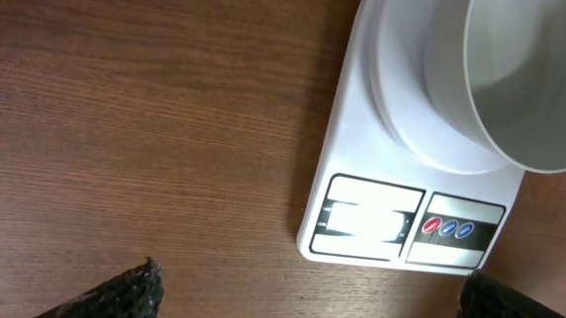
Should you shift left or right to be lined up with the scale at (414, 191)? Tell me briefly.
Looks like right.
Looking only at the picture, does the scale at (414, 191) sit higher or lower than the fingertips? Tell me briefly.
The scale at (414, 191) is higher in the picture.
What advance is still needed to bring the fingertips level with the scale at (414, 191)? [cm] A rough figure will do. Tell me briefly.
Estimated 11 cm.
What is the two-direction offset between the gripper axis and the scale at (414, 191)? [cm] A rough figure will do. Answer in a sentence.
It's 6 cm to the right and 3 cm down in the gripper's frame.
